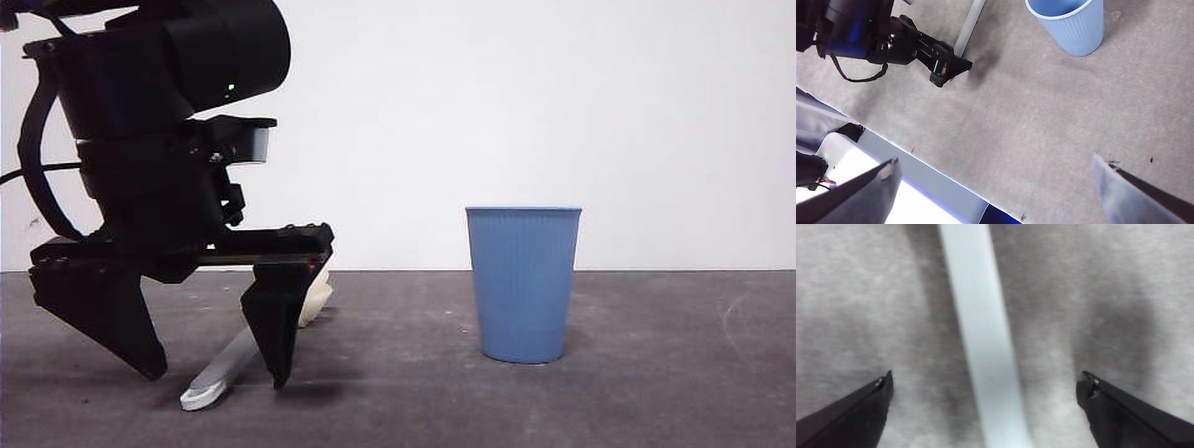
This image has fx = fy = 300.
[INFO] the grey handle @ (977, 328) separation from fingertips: 1.0 in.
